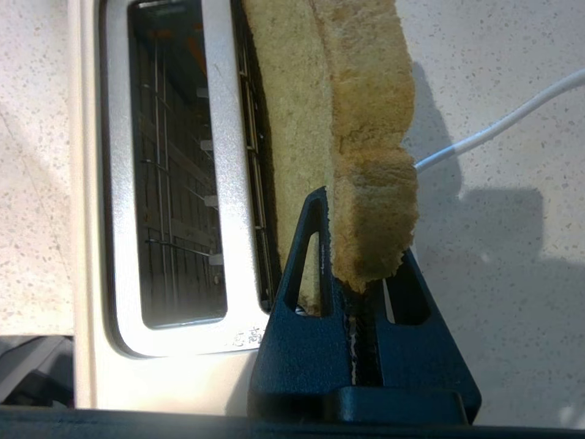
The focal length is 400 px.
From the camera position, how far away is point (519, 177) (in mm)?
297

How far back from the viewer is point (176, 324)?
142 millimetres

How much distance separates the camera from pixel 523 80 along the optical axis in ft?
1.013

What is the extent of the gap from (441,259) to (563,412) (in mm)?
134

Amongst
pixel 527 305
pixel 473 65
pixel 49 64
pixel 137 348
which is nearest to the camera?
pixel 137 348

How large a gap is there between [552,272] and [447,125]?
135mm

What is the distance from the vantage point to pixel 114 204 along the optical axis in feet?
0.486

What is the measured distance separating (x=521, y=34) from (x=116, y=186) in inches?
13.08

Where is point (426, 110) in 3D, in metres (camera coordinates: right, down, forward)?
(0.107, -0.087, 0.313)

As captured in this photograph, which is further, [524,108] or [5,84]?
[5,84]

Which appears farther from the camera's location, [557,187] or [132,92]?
[557,187]

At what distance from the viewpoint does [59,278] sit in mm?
319

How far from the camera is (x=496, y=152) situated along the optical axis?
302 millimetres

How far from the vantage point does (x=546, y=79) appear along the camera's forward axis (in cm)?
30.7

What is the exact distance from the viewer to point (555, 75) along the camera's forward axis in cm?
30.7

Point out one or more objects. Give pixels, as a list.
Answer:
- white cable [519,115]
- bread [341,120]

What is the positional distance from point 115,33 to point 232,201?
84 mm

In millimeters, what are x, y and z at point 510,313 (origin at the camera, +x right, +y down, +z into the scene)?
(160, 69, 283)
